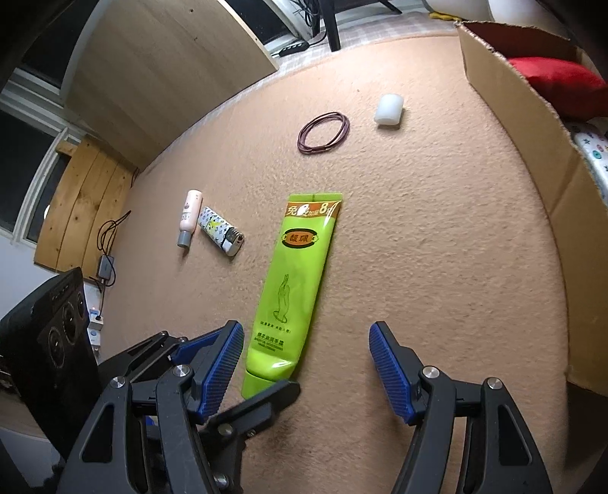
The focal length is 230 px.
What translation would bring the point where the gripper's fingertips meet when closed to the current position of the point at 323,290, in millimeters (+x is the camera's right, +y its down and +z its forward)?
(11, -19, 23)

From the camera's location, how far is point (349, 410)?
120mm

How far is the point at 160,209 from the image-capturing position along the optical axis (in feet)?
1.163

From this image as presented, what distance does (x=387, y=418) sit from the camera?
0.107 meters

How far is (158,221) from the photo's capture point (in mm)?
344

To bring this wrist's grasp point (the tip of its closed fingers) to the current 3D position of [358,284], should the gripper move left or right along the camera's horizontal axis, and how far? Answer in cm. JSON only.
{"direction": "right", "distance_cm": 3.2}

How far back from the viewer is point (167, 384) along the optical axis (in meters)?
0.064

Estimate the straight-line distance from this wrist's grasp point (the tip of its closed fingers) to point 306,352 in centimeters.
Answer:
2.7

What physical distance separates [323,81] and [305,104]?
1.81 inches

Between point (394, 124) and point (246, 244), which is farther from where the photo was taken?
point (246, 244)

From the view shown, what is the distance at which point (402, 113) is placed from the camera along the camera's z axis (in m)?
0.154

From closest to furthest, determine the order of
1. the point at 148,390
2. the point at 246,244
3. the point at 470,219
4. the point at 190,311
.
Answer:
the point at 148,390, the point at 470,219, the point at 246,244, the point at 190,311

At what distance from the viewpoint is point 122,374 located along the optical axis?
0.111 metres

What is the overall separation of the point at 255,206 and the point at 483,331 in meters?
0.202

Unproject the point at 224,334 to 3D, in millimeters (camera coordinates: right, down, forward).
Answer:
(-38, 33, 101)

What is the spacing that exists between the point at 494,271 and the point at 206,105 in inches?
20.77

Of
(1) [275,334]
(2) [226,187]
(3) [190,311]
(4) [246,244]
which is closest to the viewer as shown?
(1) [275,334]

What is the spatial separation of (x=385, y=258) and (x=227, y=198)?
18.2 cm

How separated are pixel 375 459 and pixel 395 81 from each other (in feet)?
1.009

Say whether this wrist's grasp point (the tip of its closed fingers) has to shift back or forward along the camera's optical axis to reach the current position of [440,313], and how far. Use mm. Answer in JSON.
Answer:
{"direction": "back", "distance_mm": 19}

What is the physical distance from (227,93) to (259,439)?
52.0 cm

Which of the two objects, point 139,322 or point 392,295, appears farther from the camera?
point 139,322

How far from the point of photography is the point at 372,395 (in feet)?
0.382

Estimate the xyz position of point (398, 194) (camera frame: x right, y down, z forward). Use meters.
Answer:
(0.062, -0.045, 0.141)

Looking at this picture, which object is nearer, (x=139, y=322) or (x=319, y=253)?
(x=319, y=253)

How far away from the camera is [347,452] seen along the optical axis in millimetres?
111

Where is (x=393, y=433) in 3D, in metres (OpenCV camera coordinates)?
(0.051, 0.097, 0.102)
